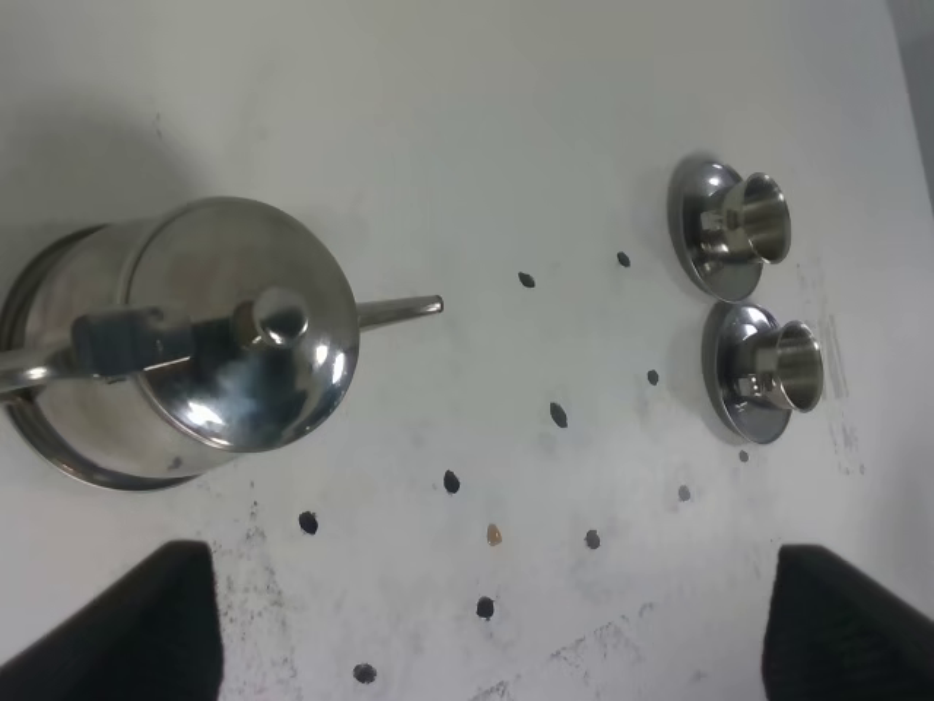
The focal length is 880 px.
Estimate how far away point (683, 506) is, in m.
0.554
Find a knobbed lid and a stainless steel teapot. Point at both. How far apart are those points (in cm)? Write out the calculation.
Knobbed lid: pixel (264, 295), depth ≈ 24.0 cm
Stainless steel teapot: pixel (180, 342), depth ≈ 22.9 cm
Gap across the image ≈ 2.3 cm
Depth gap = 24.0 − 22.9 = 1.1 cm
Straight-line distance = √(gap across the image² + depth gap²) = √(2.3² + 1.1²) = 2.5 cm
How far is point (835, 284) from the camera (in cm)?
77.7
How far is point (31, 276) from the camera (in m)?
0.284
